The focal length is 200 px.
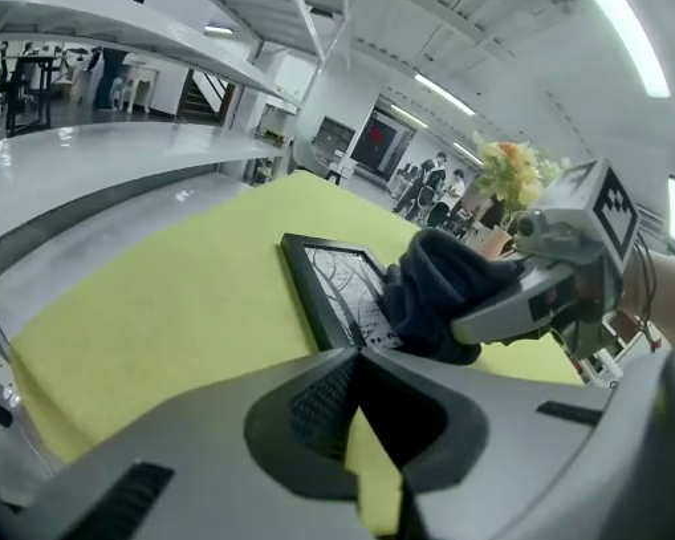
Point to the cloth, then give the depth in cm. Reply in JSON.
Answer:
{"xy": [434, 291], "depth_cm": 12.6}

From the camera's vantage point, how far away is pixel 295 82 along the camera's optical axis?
3638 mm

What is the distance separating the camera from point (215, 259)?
161mm

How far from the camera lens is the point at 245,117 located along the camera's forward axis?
55.16 inches

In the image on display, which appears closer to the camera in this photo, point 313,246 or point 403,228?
point 313,246

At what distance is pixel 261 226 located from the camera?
22.8 centimetres

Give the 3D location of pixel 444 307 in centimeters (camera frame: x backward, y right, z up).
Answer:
(-13.0, 7.5, -2.7)

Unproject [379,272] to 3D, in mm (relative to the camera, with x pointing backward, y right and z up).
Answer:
(-236, 51, -4)

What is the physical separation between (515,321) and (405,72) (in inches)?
180.60

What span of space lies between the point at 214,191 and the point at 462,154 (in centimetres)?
617.9

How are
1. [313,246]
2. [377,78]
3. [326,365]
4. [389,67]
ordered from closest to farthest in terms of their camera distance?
[326,365], [313,246], [389,67], [377,78]

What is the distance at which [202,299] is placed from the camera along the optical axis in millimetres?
130

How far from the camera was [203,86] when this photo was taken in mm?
2837

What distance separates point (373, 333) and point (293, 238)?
0.407 ft

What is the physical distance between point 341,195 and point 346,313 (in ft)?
1.318

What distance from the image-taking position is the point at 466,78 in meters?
2.011

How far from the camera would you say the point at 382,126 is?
15.280 ft

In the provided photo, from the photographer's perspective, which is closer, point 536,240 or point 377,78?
point 536,240
